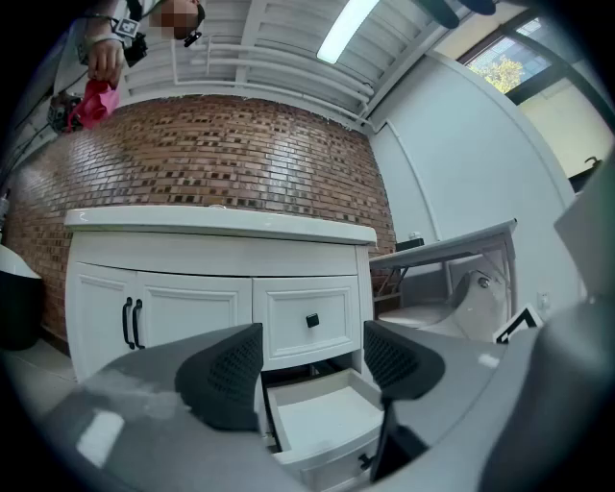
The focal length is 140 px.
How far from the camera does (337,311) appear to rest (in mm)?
373

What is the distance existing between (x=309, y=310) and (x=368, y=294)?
0.20 meters

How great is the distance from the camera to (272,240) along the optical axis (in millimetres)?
344

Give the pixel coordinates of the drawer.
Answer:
[327, 419]

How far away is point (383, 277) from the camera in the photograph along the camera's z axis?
105.7 cm

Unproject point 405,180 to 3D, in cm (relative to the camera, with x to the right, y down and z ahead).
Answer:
(89.7, -62.5, 113.0)

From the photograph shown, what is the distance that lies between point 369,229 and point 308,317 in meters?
0.31

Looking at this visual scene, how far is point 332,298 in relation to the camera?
1.228ft

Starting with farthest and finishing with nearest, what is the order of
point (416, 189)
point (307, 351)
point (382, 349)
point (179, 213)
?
point (416, 189) → point (307, 351) → point (179, 213) → point (382, 349)

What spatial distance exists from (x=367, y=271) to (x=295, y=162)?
3.078ft

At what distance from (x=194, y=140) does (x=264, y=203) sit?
738mm

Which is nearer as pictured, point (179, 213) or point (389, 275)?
point (179, 213)

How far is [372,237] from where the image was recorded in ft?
1.38

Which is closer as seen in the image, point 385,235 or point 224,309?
point 224,309

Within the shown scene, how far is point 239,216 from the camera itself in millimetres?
291

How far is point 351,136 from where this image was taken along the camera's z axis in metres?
1.37

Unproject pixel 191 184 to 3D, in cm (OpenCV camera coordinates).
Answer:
(-69.3, -37.5, 67.8)

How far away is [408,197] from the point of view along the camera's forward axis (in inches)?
43.73
